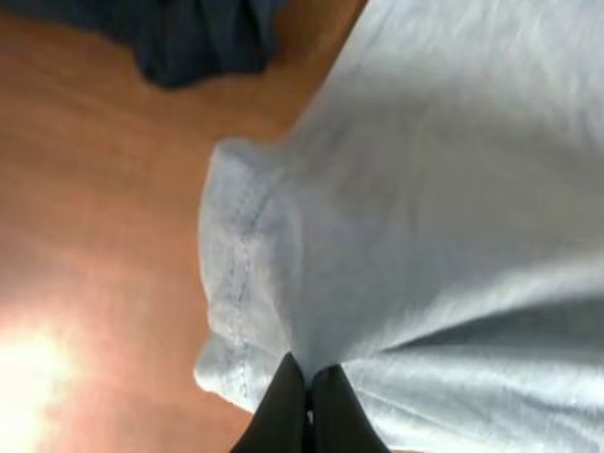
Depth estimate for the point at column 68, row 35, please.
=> about 27.9 centimetres
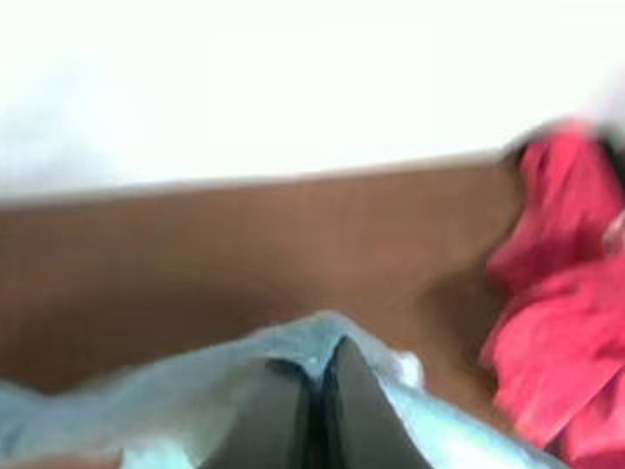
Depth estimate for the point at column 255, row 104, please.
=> about 60.7 centimetres
